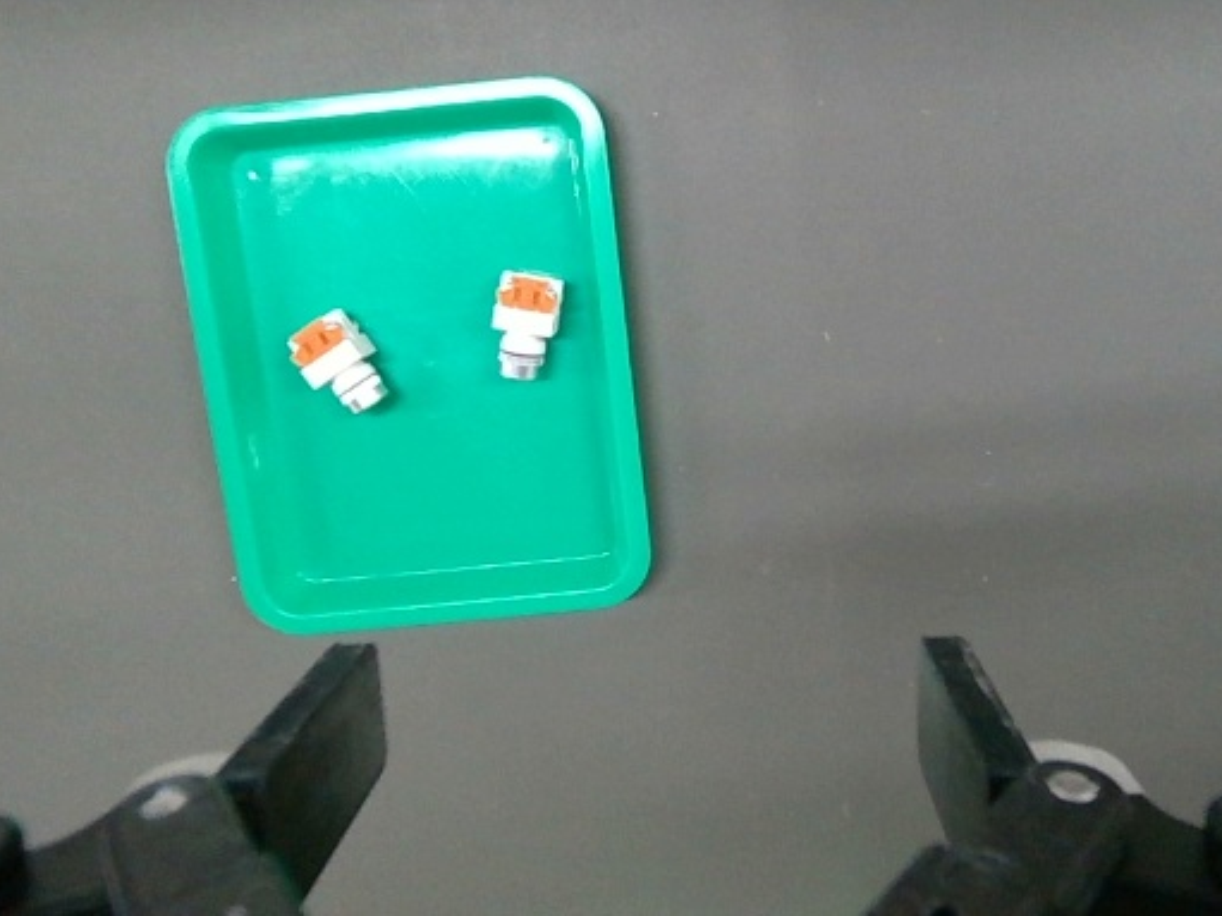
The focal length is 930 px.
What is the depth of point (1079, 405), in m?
0.60
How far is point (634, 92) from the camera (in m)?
0.57
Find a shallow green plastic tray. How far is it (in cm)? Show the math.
Position in the image: (479, 496)
Edges: (380, 93), (437, 619)
Size in pixels = √((437 - 380)² + (619 - 93)²) = 529 px
Real size ≈ 32.9 cm
Distance = focal length × real size / size in pixels = 930 × 32.9 / 529 = 57.8 cm
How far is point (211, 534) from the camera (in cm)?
61.5
